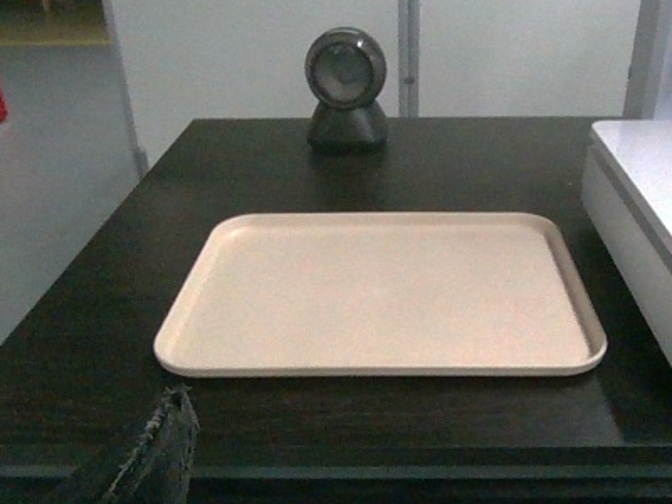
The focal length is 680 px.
> In the approach direction, what's the distance between the fingertips and the beige tray in centimeters? Just the number.
37.2
> Based on this wrist cam shot, is the beige tray left of where the TCP is now? Yes or no?
Yes
